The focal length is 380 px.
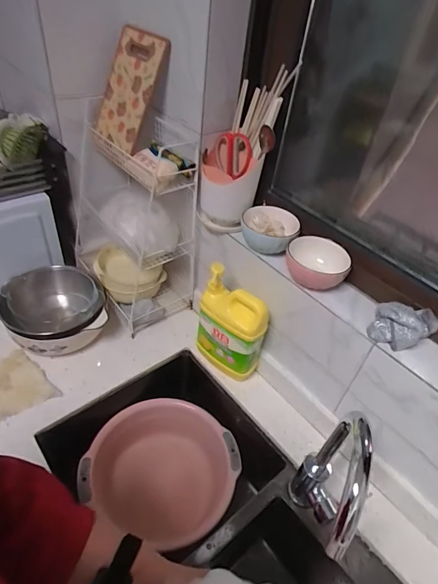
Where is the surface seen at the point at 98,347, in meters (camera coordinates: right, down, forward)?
(-0.283, 0.131, 0.894)

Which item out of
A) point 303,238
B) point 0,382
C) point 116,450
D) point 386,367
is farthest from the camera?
point 116,450

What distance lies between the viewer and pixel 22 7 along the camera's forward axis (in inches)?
32.98

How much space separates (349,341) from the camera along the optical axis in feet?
2.162

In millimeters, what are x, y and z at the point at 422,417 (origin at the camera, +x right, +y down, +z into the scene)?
(319, 196, 597)

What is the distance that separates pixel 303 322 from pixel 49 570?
0.659 metres

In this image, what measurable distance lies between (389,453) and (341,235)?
1.332 feet

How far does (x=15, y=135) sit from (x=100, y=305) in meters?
0.411

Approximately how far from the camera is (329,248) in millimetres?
708

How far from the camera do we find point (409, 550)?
0.643m

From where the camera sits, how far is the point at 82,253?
3.474 ft

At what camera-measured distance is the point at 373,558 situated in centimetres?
64.8

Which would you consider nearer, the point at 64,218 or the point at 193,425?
the point at 193,425

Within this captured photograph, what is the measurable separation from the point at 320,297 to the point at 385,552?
44.0cm

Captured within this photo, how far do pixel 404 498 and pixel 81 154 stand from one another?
1034 mm

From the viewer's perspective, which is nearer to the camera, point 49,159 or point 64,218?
point 49,159

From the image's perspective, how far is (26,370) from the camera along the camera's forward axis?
813 millimetres

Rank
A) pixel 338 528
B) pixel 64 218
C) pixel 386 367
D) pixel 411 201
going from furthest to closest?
pixel 411 201 → pixel 64 218 → pixel 386 367 → pixel 338 528

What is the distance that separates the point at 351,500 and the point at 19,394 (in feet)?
2.168

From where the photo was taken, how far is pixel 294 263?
68.0cm

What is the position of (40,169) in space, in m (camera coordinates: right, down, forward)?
(-0.403, -0.275, 0.857)

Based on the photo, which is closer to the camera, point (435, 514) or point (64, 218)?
point (435, 514)

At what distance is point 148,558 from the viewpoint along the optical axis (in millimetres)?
407
